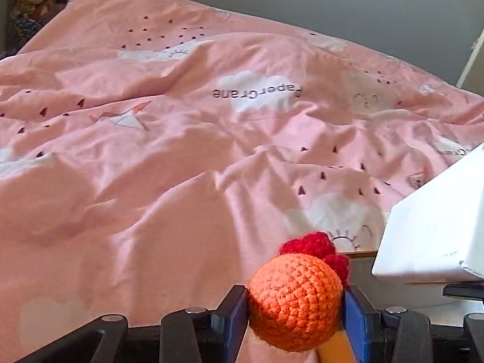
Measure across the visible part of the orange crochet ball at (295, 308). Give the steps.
True size ≈ 4.0 cm
Endpoints: (295, 254), (295, 351)
Size in the image = 351 - 254 = 97 px
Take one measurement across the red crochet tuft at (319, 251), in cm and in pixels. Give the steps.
True size ≈ 2.8 cm
Endpoints: (293, 239), (349, 265)
Size in the image = √((349 - 293)² + (265 - 239)²) = 62 px
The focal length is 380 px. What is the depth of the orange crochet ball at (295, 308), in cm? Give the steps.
Distance from the camera = focal length · true size / size in the image = 380 · 4.0 / 97 = 15.7 cm
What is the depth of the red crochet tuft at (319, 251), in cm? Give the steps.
Distance from the camera = focal length · true size / size in the image = 380 · 2.8 / 62 = 17.2 cm
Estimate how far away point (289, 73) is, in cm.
75.9
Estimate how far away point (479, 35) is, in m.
1.980
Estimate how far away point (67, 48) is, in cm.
63.1
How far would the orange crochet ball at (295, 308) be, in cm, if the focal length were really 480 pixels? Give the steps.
Distance from the camera = focal length · true size / size in the image = 480 · 4.0 / 97 = 19.8 cm
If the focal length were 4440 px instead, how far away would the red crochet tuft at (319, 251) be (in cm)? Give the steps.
Distance from the camera = focal length · true size / size in the image = 4440 · 2.8 / 62 = 200.5 cm
